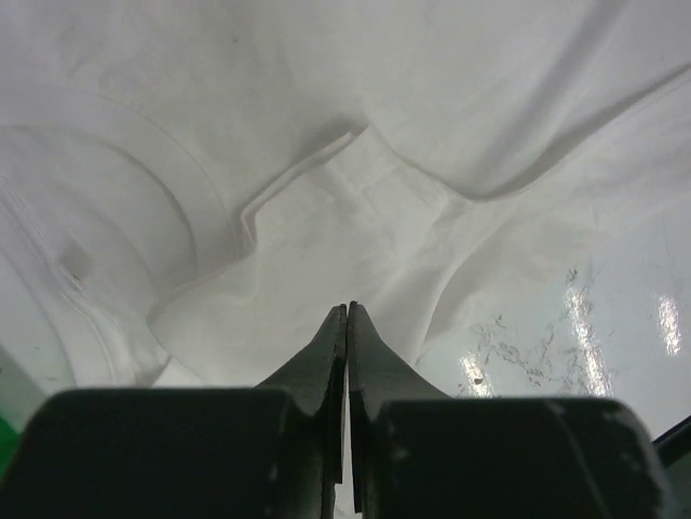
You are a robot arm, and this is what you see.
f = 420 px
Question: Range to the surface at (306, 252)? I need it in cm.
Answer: It's roughly 23.4 cm from the lens.

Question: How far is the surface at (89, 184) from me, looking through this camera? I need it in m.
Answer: About 0.195 m.

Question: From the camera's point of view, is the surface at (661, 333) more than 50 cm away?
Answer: No

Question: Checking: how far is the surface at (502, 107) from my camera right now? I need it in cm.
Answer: It's roughly 24.3 cm from the lens.

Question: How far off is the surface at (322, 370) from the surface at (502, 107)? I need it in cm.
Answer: The distance is about 21.1 cm.

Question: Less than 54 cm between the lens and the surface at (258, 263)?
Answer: Yes

